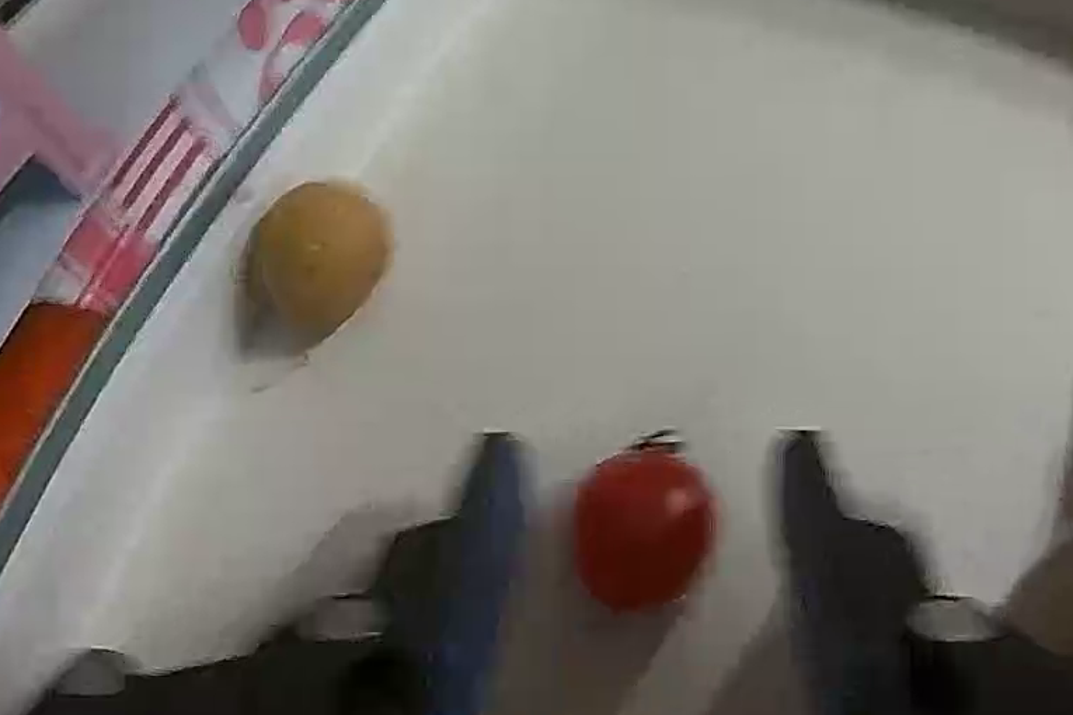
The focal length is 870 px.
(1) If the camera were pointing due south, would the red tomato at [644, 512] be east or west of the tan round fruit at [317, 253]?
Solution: West
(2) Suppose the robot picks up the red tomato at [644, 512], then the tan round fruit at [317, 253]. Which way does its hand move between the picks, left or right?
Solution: Left
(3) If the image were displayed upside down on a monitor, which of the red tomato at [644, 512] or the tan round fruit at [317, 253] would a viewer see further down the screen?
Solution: The tan round fruit
